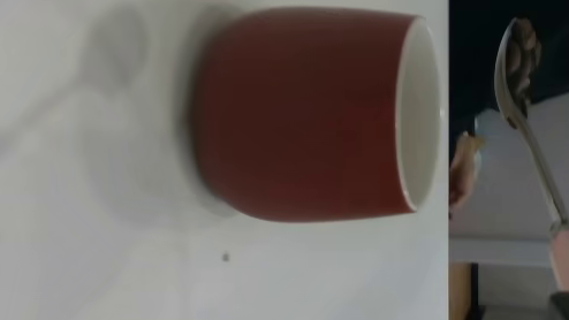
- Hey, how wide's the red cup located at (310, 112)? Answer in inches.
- 4.4 in
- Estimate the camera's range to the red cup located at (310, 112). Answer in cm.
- 26.3 cm
